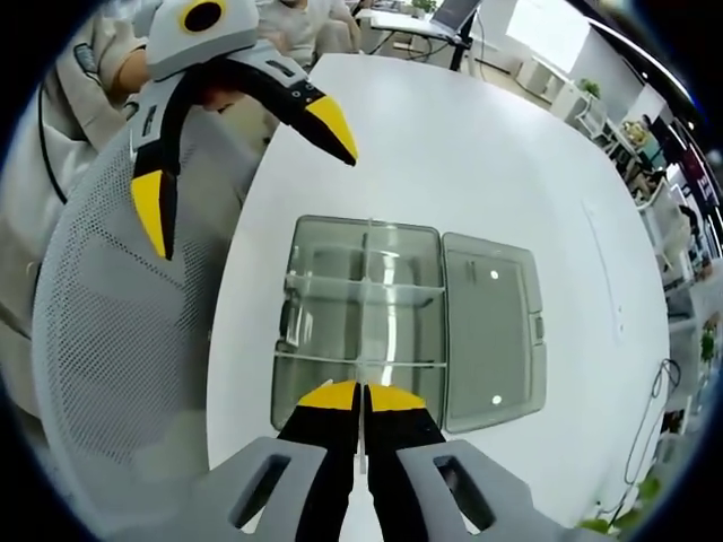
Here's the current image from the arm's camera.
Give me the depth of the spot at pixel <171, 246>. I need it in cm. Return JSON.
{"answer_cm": 9}
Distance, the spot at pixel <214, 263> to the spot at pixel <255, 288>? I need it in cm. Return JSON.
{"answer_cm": 8}
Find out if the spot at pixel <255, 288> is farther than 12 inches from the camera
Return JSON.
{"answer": false}
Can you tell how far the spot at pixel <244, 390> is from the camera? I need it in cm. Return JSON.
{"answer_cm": 17}
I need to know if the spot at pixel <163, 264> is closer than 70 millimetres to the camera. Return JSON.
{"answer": false}
